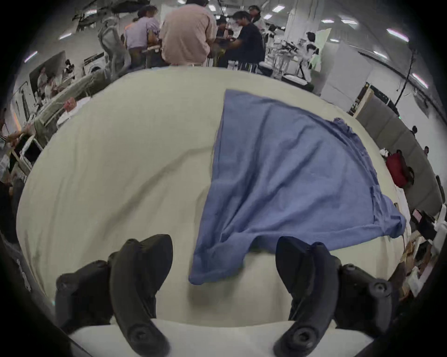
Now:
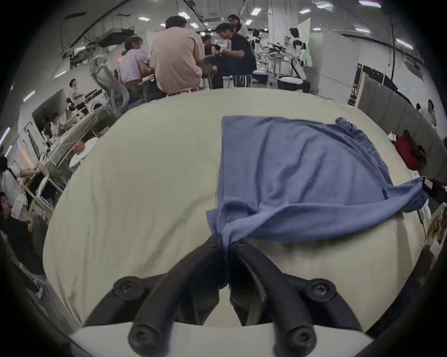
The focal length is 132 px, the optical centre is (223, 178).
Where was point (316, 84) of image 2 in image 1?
[319, 89]
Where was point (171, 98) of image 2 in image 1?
[174, 67]
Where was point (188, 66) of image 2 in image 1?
[198, 41]
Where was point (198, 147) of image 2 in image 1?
[198, 107]
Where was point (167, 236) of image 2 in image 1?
[151, 184]
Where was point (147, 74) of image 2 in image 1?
[153, 44]
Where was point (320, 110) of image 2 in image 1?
[320, 108]
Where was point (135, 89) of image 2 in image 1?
[139, 55]
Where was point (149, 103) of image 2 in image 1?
[150, 69]
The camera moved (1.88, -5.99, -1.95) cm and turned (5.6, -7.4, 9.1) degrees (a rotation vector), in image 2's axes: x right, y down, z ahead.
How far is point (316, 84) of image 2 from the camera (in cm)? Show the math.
Match in image 1: (319, 89)
Lens distortion: too large to triangulate
Estimated depth ≈ 204.0 cm
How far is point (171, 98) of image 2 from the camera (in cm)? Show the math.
Match in image 1: (174, 67)
Lens distortion: too large to triangulate
Estimated depth ≈ 75.0 cm
